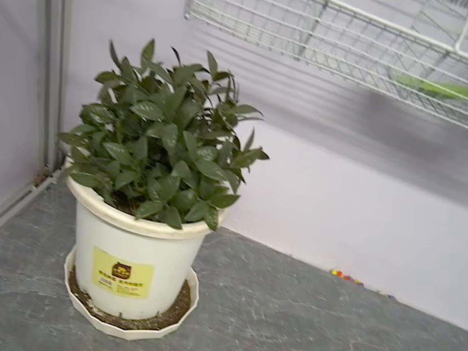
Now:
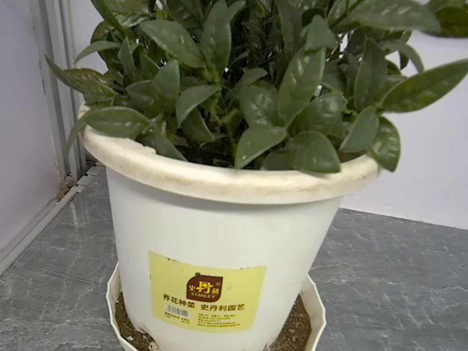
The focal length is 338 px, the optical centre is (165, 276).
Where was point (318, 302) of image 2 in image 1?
[196, 293]
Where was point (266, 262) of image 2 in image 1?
[154, 263]
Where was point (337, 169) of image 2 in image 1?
[180, 227]
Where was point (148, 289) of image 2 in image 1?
[90, 266]
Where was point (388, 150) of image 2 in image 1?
[212, 221]
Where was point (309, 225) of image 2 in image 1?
[178, 250]
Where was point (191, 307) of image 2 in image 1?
[114, 280]
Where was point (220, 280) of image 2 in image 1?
[130, 268]
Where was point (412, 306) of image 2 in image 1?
[256, 306]
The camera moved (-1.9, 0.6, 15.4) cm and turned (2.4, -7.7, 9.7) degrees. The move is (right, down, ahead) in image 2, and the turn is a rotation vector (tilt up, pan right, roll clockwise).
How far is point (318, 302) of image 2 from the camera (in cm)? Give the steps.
Match in image 1: (196, 293)
Lens distortion: small
Without the rotation = (196, 293) rotated by (-2.4, 7.7, -9.7) degrees = (246, 298)
Parallax in x = 246 − 318 = -72 px
Pixels from centre = 246 − 165 = 81 px
Depth = (focal length × move right − pixels from centre × move ahead) / parallax = (338 × (-1.9) − 81 × 15.4) / (-72) = (-642.2 − 1247.4) / (-72) = -1889.6 / (-72) = 26.2 cm
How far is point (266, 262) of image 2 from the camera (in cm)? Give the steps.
Match in image 1: (154, 263)
Lens distortion: small
Without the rotation = (154, 263) rotated by (-2.4, 7.7, -9.7) degrees = (198, 275)
Parallax in x = 198 − 266 = -68 px
Pixels from centre = 198 − 165 = 33 px
Depth = (focal length × move right − pixels from centre × move ahead) / parallax = (338 × (-1.9) − 33 × 15.4) / (-68) = (-642.2 − 508.2) / (-68) = -1150.4 / (-68) = 16.9 cm
